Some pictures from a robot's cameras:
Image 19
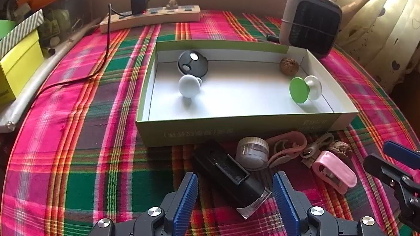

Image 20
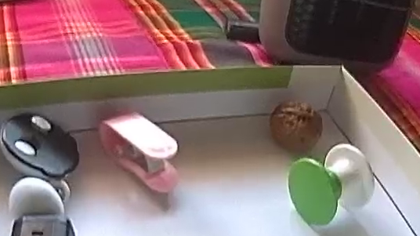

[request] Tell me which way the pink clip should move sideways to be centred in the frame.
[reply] right
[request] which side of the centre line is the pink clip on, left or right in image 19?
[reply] right
